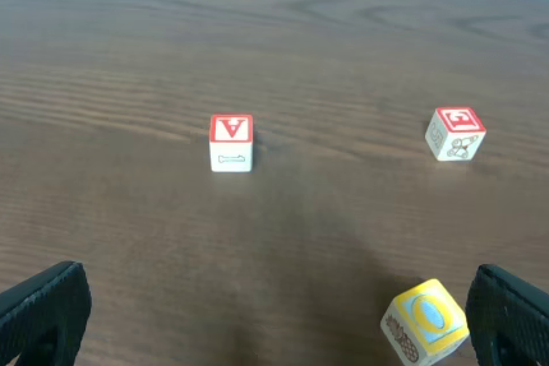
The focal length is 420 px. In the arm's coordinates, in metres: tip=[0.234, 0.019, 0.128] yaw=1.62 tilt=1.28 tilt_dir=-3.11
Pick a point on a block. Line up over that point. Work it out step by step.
Block: pixel (423, 323)
Going straight down, the gripper lands: below the picture
Gap right in the picture: about 0.080 m
Gap up in the picture: about 0.040 m
Picture right, in the arm's axes = (cos(yaw), sin(yaw)) = (cos(1.62), sin(1.62)) = (-0.049, 0.999)
Picture up, in the arm's axes = (-sin(yaw), cos(yaw)) = (-0.999, -0.049)
Move = gap right * picture right + gap up * picture up = 0.080 * (-0.049, 0.999) + 0.040 * (-0.999, -0.049) = (-0.044, 0.078) m
Goal = tip + move = (0.234, 0.019) + (-0.044, 0.078) = (0.190, 0.097) m
Length of the move = sqrt((-0.044)^2 + 0.078^2) = 0.090 m
Already lined up (within 0.02 m)? 0.090 >= 0.02, so no
